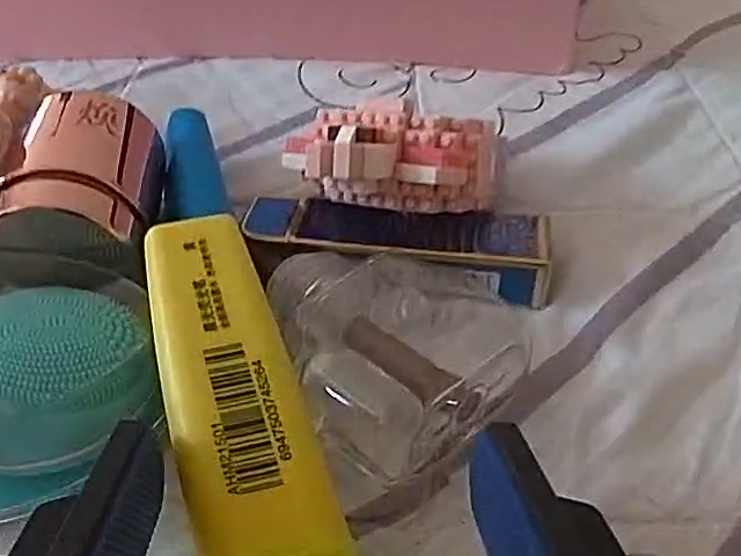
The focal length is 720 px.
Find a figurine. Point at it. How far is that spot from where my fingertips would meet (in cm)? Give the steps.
Where the fingertips would meet: at (318, 457), depth ≈ 12.9 cm
Figurine: at (380, 154), depth ≈ 16.2 cm
Ahead = object depth − fingertip depth = 16.2 − 12.9 = 3.3 cm
Right of the fingertips ≈ 1.4 cm
Down from the fingertips ≈ -6.1 cm
Distance = √(ahead² + right² + down²) = √(3.3² + 1.4² + (-6.1)²) = 7.1 cm
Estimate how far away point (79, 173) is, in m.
0.160
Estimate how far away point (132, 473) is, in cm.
9.6
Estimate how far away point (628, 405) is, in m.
0.145
